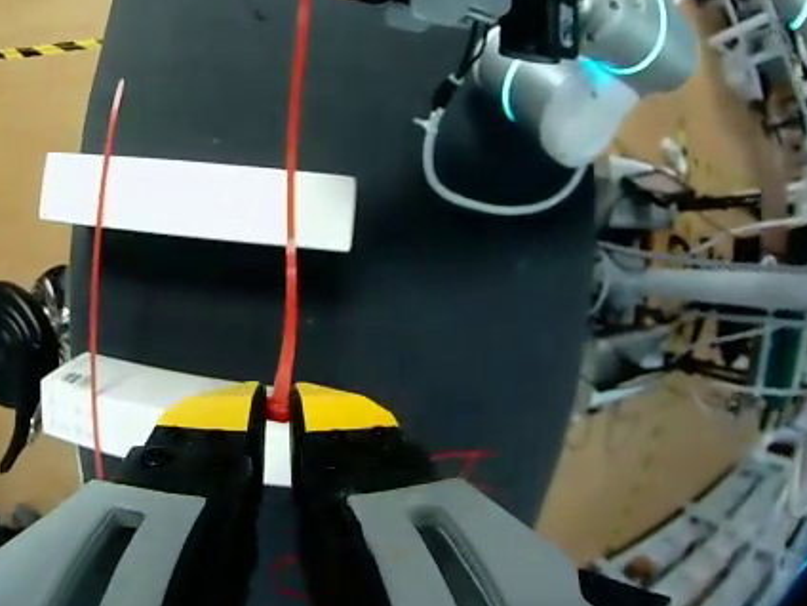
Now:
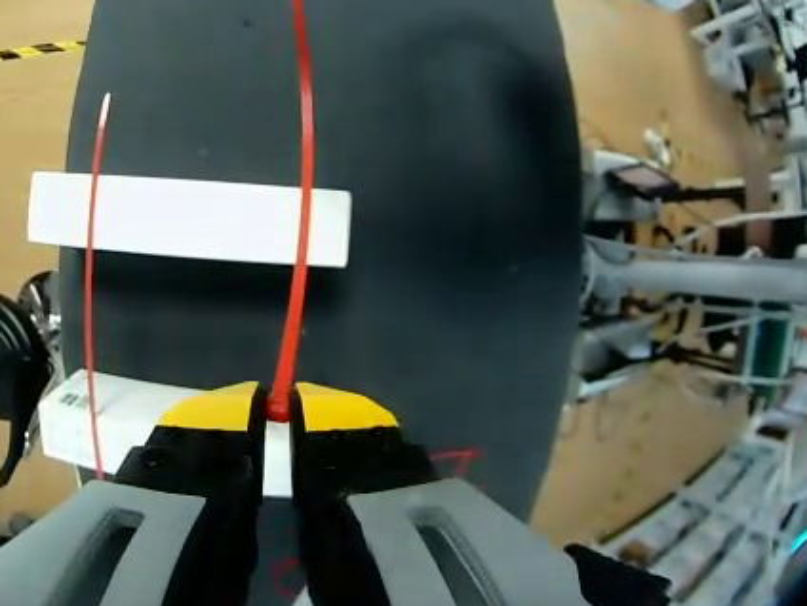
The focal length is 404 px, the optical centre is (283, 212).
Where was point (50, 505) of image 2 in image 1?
[52, 500]
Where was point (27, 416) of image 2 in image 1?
[33, 403]
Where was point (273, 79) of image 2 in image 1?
[285, 72]
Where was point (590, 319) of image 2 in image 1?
[605, 328]
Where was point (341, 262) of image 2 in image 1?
[345, 247]
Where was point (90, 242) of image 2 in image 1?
[99, 220]
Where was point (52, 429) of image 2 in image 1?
[52, 406]
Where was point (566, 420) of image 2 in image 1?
[576, 430]
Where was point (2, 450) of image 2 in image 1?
[7, 437]
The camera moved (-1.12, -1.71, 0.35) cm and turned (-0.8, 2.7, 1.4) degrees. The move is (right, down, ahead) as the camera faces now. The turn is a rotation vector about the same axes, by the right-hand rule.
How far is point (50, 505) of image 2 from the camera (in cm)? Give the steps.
Match in image 1: (52, 500)
Lens distortion: too large to triangulate
Depth by eye ≈ 106.3 cm
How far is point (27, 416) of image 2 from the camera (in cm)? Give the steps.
Match in image 1: (33, 403)
Lens distortion: too large to triangulate
Depth by eye ≈ 54.0 cm
